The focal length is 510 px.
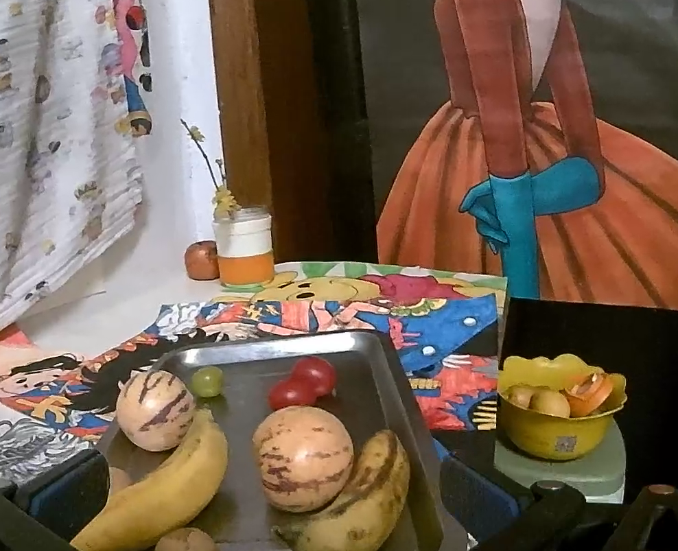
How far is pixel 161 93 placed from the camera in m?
0.743

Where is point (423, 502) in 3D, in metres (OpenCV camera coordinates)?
(0.043, 0.109, 0.230)

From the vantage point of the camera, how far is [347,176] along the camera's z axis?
0.962 metres

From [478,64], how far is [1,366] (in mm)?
843

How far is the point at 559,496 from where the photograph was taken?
3.15 inches

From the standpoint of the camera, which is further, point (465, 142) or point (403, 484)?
point (465, 142)

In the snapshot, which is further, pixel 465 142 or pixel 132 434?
pixel 465 142

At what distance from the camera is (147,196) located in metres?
0.724

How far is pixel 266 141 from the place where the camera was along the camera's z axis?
0.768m

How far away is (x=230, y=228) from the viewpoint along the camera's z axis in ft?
2.264

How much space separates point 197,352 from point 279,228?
1.286 ft

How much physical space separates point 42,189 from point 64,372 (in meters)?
0.233

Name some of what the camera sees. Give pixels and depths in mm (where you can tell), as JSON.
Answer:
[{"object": "yellow bowl", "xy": [556, 435], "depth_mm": 648}, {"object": "steel tray", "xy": [379, 358]}, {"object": "orange skirt", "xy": [541, 134], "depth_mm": 810}, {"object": "green grape", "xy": [206, 379], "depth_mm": 379}]

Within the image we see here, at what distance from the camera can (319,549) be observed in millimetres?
191

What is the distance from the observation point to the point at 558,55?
2.508 feet

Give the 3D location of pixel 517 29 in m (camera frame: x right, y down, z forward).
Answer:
(0.316, -0.428, 0.779)

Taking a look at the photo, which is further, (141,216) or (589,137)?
(589,137)

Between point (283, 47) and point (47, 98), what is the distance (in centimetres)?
42.1
